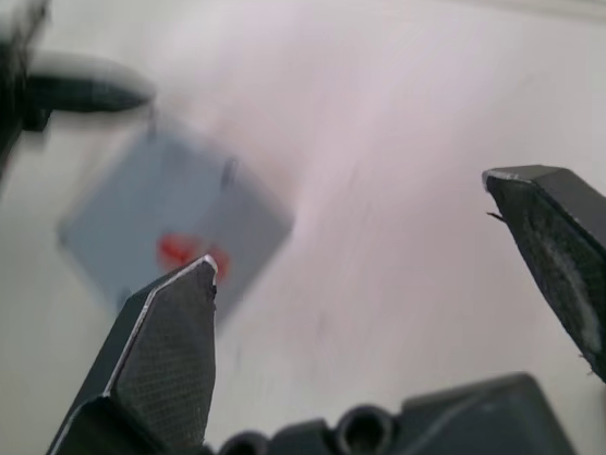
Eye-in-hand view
### Estimate the extra distance from the camera to pixel (x=22, y=59) compared with pixel (x=519, y=191). Use m.
0.14 m.

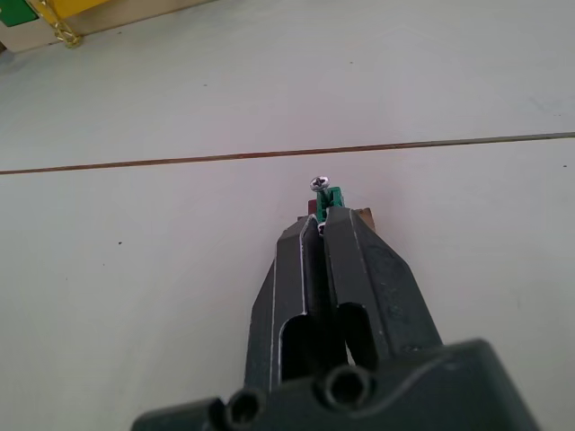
### Estimate the extra distance from the camera to pixel (x=124, y=161) compared with pixel (x=426, y=139). Use m.
0.05 m.

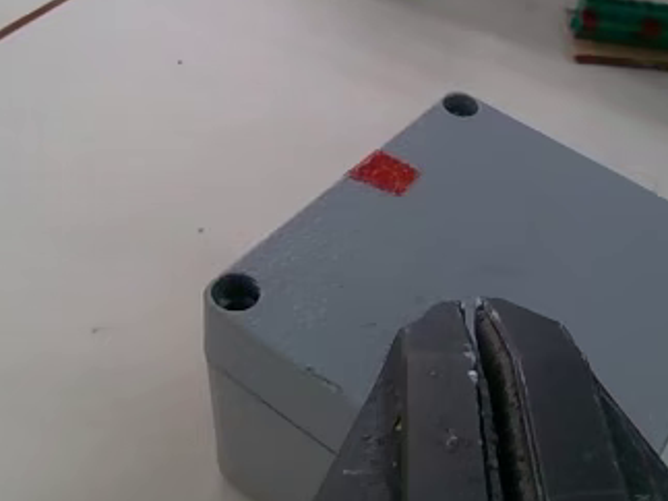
### Estimate the extra distance from the camera to pixel (x=429, y=30) compared with pixel (x=387, y=266). Use m.
0.15 m.

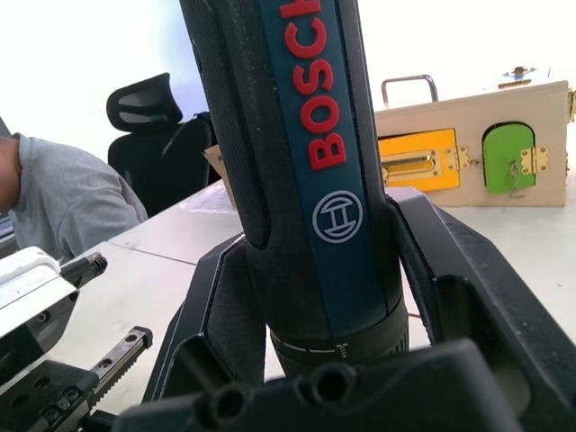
### Estimate the extra distance from the camera to pixel (x=97, y=210) compared with pixel (x=375, y=157). Use m.
0.76 m.

